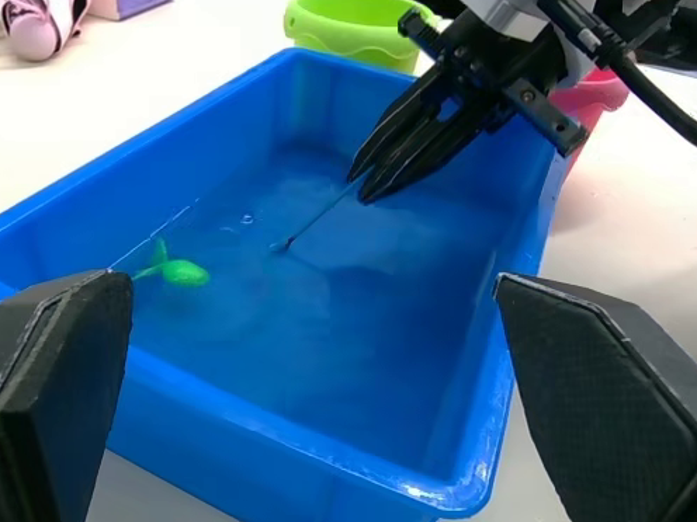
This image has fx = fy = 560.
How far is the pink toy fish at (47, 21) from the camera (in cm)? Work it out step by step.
Real size ≈ 7.6 cm
Endpoints: (3, 21), (80, 21)
Apparent size = 80 − 3 = 77 px
Distance from the camera = focal length × real size ÷ apparent size = 560 × 7.6 ÷ 77 = 55.3 cm
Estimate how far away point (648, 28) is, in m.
0.234
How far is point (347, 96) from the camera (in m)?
0.366
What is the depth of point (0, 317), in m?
0.070
